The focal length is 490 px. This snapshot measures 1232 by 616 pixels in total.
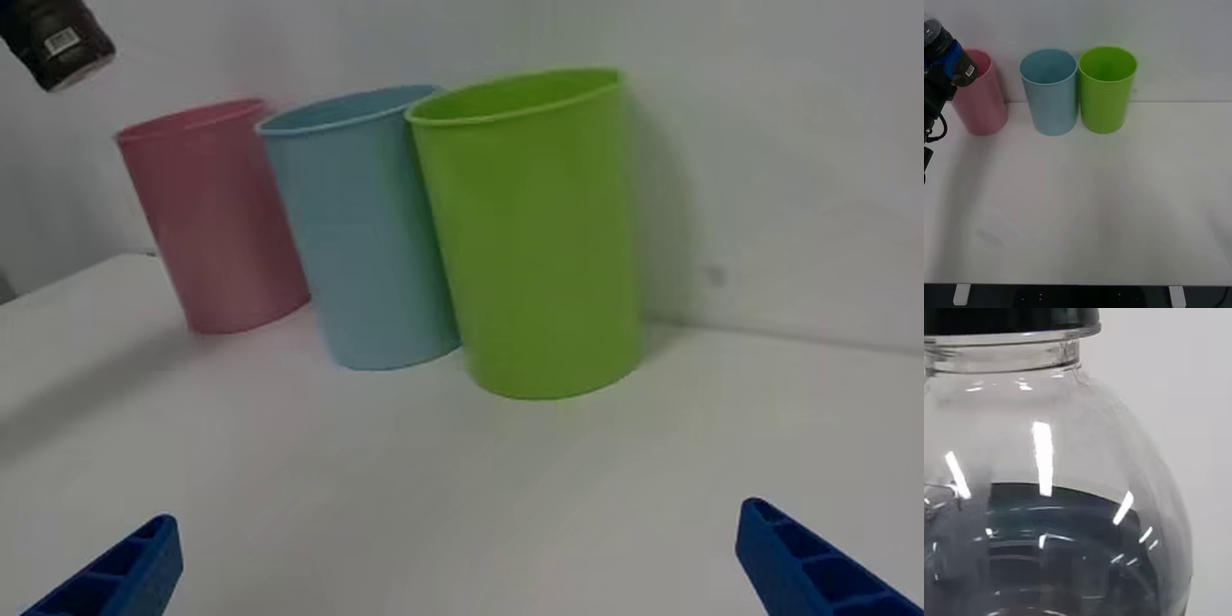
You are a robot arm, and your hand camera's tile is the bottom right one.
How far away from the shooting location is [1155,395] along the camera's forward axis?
0.374 metres

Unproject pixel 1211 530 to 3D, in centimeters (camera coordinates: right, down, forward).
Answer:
(10.6, 5.6, 40.0)

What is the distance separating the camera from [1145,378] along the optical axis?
371 millimetres

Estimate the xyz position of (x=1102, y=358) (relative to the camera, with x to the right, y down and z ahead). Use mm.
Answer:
(17, -74, 359)

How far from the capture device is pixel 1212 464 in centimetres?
39.5

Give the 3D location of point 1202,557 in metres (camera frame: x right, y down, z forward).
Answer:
(0.100, 0.077, 0.401)

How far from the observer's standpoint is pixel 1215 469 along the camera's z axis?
0.396m

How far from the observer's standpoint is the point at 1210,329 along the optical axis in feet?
1.256

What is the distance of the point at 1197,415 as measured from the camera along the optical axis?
387mm

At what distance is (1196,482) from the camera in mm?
392

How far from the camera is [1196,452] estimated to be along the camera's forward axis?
0.389 meters

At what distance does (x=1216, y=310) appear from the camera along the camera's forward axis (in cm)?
38.3
